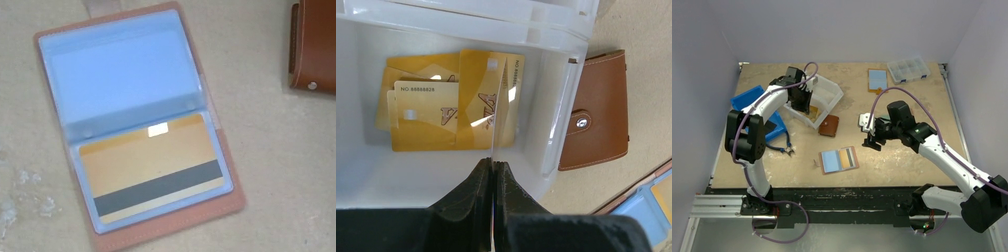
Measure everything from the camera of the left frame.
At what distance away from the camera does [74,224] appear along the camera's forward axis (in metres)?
0.299

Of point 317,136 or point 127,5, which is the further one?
point 127,5

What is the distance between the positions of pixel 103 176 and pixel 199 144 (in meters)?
0.067

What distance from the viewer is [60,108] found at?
305 mm

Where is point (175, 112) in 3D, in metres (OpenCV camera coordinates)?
(0.006, -0.009, 0.308)

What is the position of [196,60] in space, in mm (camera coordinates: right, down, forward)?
(22, -48, 329)

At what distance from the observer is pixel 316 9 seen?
32.3 centimetres

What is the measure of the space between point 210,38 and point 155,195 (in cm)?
12.6

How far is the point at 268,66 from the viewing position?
0.330 metres

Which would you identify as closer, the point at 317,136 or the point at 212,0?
the point at 317,136

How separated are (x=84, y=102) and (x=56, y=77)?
25mm

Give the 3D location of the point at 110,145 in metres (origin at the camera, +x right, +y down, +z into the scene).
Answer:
(-0.037, 0.014, 0.302)

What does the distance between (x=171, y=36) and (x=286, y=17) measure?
9.6 cm

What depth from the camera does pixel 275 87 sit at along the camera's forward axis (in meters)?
0.326

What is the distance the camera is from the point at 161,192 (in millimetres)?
294

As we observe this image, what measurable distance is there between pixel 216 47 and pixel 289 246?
0.157 m

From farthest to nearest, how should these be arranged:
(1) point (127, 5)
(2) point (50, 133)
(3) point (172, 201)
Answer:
(1) point (127, 5) > (2) point (50, 133) > (3) point (172, 201)

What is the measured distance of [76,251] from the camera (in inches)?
11.58

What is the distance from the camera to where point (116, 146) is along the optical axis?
11.88 inches

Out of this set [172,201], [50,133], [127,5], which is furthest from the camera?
[127,5]

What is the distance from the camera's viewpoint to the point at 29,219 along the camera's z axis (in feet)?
0.982

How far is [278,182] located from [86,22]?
6.96 inches

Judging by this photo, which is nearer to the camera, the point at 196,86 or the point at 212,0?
the point at 196,86
